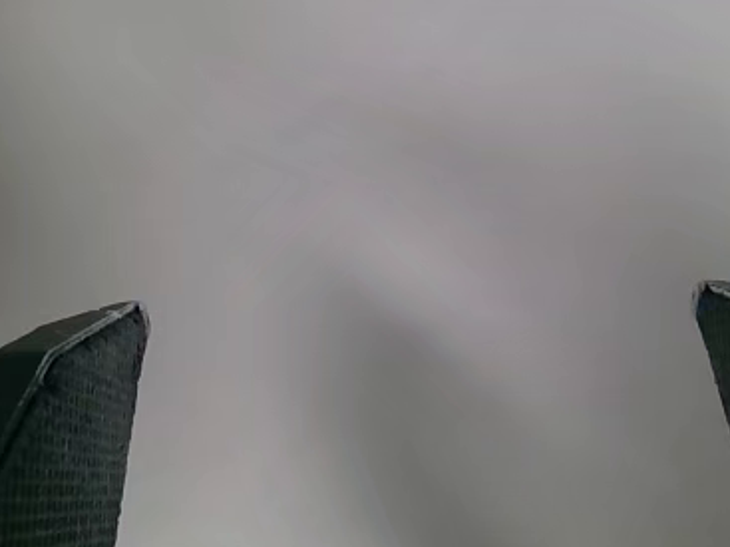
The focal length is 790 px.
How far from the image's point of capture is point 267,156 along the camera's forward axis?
199 mm

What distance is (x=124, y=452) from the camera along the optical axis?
0.293 feet

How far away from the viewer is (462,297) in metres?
0.17

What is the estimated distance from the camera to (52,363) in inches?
2.84

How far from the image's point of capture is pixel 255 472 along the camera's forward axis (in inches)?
6.20

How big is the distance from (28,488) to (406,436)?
0.10 meters

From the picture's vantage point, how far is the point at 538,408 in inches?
6.16

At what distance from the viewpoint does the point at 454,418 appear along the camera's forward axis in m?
0.16

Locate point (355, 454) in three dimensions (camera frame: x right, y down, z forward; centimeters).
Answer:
(-0.2, 3.6, 15.8)

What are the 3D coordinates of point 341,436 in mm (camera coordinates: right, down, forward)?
(-5, 33, 160)

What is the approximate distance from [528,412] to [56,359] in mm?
105

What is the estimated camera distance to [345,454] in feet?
0.52

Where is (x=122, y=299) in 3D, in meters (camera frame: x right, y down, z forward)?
(-0.056, 0.006, 0.181)

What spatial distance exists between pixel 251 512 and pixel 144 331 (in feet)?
0.23

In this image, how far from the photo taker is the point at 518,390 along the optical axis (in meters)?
0.16

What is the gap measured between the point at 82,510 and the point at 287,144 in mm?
138
